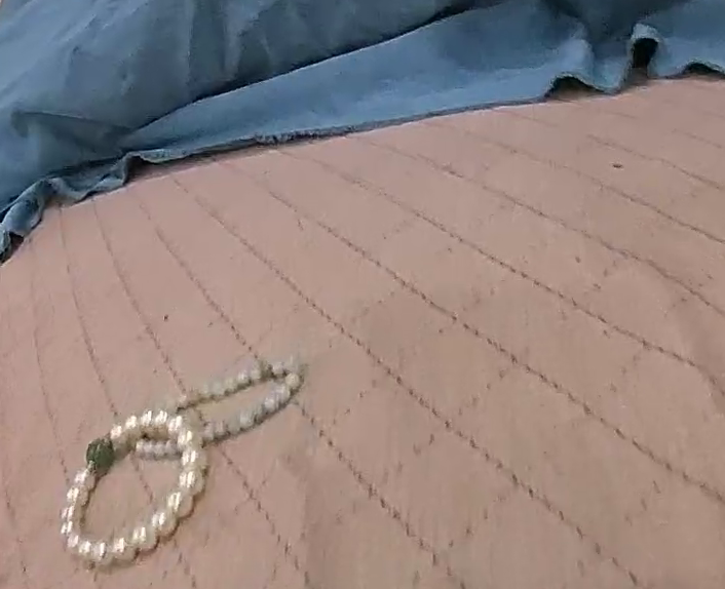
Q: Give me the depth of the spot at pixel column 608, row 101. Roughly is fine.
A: roughly 35 centimeters
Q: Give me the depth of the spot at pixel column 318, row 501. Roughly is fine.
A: roughly 19 centimeters
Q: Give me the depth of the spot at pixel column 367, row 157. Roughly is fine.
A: roughly 38 centimeters
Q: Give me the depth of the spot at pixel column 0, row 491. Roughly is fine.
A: roughly 26 centimeters
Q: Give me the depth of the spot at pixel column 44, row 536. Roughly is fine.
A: roughly 23 centimeters
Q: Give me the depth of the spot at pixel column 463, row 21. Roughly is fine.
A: roughly 43 centimeters
